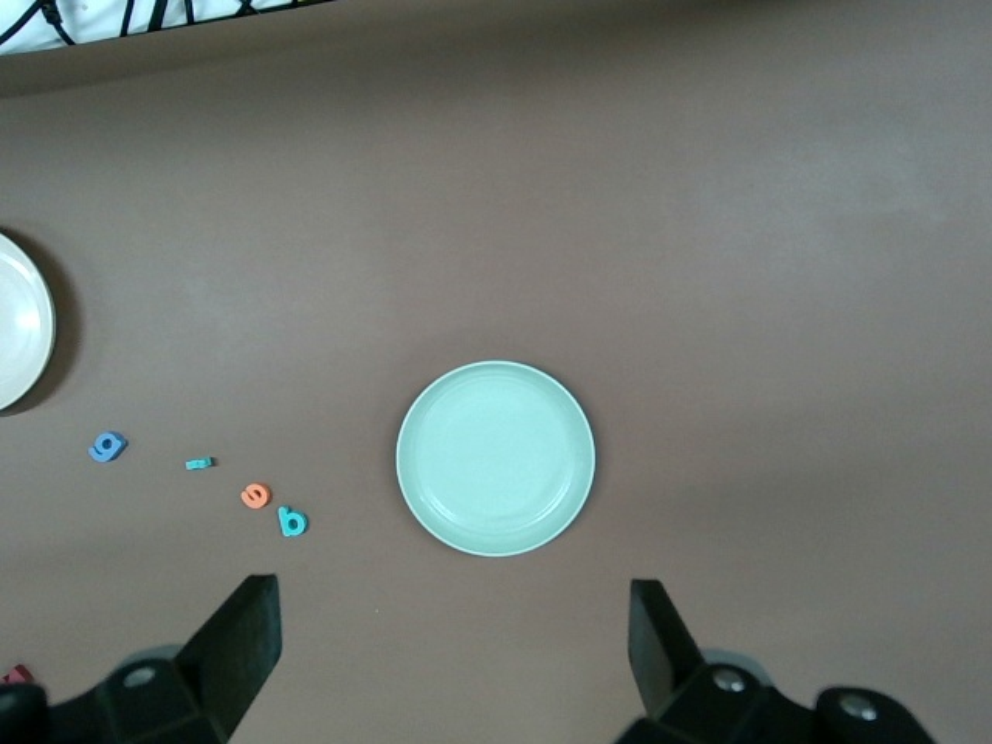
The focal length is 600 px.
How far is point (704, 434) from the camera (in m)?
0.623
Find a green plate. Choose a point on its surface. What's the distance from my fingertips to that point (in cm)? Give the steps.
Where the fingertips would meet: pixel (460, 592), depth ≈ 16.4 cm
Green plate: pixel (493, 448), depth ≈ 62.2 cm
Forward = object depth − fingertip depth = 62.2 − 16.4 = 45.8 cm
Right of the fingertips ≈ 0.4 cm
Down from the fingertips ≈ 1.7 cm
Distance = √(forward² + right² + down²) = √(45.8² + 0.4² + 1.7²) = 45.8 cm
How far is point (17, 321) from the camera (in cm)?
60.5
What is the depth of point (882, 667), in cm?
63.8
